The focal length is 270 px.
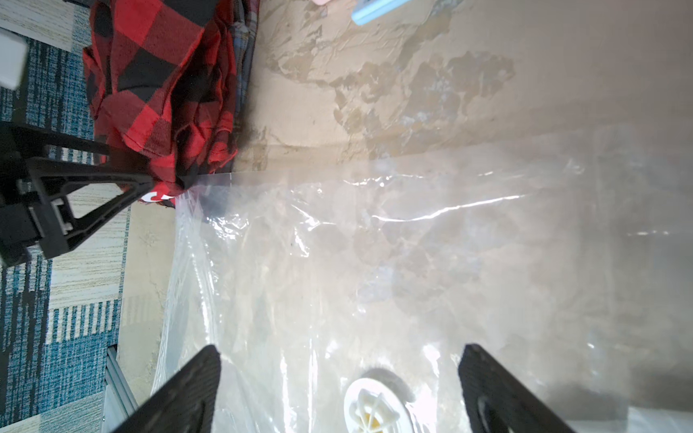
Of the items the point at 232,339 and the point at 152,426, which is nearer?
the point at 152,426

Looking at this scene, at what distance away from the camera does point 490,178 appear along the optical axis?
159 millimetres

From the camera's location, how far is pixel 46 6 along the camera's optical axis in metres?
0.447

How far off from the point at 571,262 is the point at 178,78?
0.300 m

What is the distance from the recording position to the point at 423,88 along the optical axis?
184 millimetres

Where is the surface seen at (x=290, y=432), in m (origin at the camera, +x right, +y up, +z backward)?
(-0.053, -0.187, -0.254)

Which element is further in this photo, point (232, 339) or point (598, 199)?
point (232, 339)

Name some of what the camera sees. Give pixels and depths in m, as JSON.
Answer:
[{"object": "vacuum bag", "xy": [376, 265], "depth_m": 0.202}, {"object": "bench", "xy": [502, 55], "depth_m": 0.156}]

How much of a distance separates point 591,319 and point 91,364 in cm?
88.5

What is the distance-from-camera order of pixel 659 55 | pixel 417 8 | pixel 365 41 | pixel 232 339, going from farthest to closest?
pixel 232 339 > pixel 365 41 > pixel 417 8 > pixel 659 55

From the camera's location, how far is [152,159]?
24.3cm

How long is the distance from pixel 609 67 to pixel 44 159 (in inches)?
13.34

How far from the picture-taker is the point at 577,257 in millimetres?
136

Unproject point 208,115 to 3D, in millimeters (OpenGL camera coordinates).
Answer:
(-134, 91, -258)

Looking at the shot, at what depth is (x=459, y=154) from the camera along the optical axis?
0.170m

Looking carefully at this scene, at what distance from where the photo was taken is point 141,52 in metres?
0.218

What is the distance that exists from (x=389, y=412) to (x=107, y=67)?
357 millimetres

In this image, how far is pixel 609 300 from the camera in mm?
130
